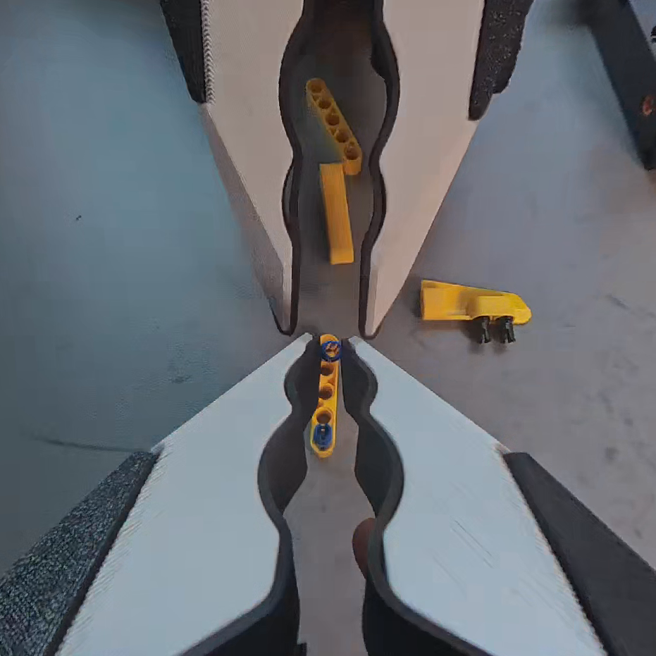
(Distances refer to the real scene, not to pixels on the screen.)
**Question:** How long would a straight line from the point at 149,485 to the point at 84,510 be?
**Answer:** 10 millimetres.

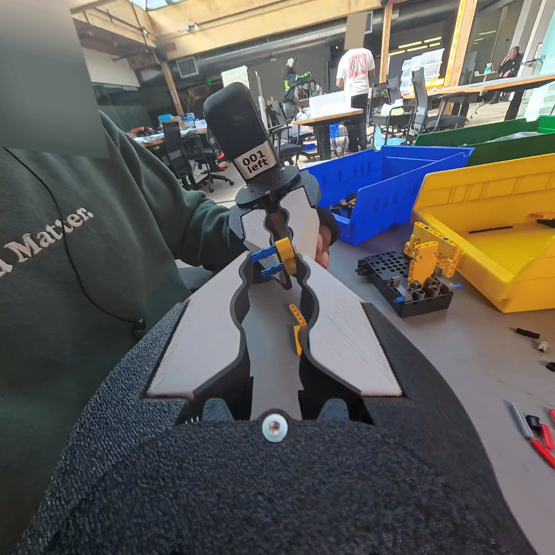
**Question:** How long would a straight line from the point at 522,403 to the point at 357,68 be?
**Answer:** 3526 millimetres.

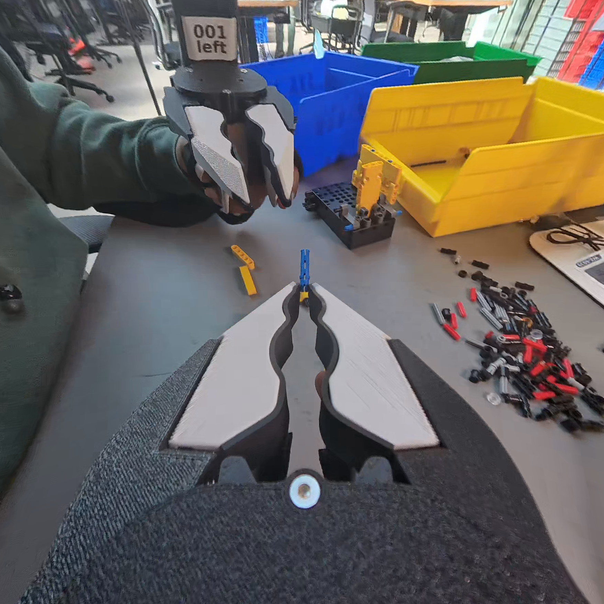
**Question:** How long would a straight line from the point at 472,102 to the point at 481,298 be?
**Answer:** 349 millimetres.

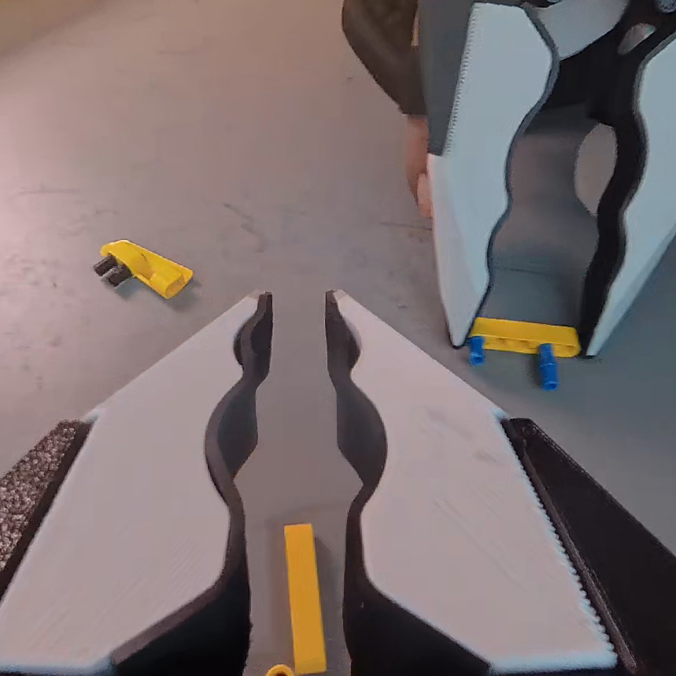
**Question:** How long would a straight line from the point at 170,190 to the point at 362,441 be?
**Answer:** 196 millimetres.

